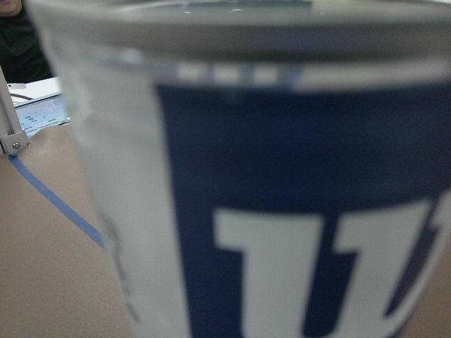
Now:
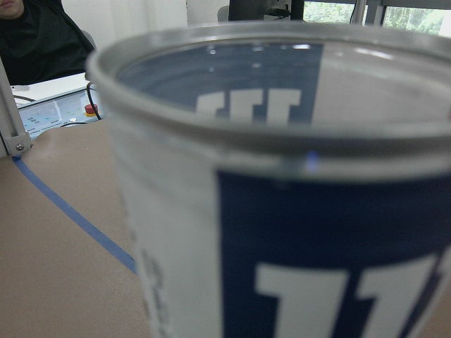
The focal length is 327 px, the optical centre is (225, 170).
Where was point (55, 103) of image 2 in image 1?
[52, 101]
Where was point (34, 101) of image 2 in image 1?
[31, 100]
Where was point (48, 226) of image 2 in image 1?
[43, 224]
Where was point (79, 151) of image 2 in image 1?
[75, 150]
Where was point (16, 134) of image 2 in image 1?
[12, 132]
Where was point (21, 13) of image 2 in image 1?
[19, 10]
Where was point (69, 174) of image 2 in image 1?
[65, 173]
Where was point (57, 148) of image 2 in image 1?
[53, 147]
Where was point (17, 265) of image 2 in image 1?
[13, 263]
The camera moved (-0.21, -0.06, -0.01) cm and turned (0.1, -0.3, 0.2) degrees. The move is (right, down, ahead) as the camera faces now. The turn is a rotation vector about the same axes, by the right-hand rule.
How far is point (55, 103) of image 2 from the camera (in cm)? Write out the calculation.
Match in image 1: (52, 101)
Lens distortion: small
Without the rotation = (52, 101) rotated by (-0.1, 0.3, -0.2) degrees = (54, 102)
Parallax in x = 54 - 55 = -1 px, too small to triangulate
Depth ≈ 85.7 cm
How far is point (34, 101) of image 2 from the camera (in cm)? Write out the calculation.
Match in image 1: (31, 100)
Lens distortion: small
Without the rotation = (31, 100) rotated by (-0.1, 0.3, -0.2) degrees = (33, 101)
Parallax in x = 33 - 34 = -1 px, too small to triangulate
Depth ≈ 86.3 cm
